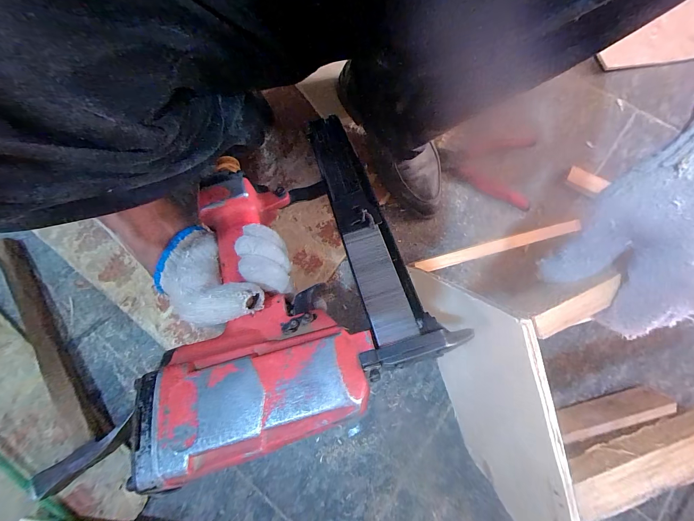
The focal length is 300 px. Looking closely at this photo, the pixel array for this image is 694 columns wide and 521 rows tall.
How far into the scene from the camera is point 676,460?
0.693ft

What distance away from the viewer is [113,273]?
478mm

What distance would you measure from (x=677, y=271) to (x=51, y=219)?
0.35m

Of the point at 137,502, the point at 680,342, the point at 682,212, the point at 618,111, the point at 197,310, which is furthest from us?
the point at 618,111

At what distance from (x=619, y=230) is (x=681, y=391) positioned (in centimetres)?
45.9

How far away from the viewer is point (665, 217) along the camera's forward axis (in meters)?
0.17

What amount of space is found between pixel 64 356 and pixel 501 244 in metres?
0.69

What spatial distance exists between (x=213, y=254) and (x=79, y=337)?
375 mm

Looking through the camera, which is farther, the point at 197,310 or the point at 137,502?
the point at 137,502

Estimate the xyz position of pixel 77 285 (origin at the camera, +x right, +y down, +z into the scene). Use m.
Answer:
(-0.438, 0.040, 0.484)

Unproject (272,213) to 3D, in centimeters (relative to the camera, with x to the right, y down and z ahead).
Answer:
(-8.3, -5.2, 33.1)

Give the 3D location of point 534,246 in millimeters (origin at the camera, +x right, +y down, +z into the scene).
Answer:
(309, -23, 492)

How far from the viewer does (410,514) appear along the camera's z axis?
0.41m

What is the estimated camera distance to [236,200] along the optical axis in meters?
0.29

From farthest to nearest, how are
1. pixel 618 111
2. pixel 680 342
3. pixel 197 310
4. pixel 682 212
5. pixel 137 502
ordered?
pixel 618 111
pixel 680 342
pixel 137 502
pixel 197 310
pixel 682 212

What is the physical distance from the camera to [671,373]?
44.4cm

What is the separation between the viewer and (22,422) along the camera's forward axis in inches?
17.03

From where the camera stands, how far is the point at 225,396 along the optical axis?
0.19 meters

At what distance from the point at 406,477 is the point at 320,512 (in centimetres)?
12.7

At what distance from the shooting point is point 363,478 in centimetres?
41.8

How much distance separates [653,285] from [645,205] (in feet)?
0.16

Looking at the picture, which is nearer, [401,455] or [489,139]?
[401,455]

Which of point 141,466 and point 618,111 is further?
point 618,111
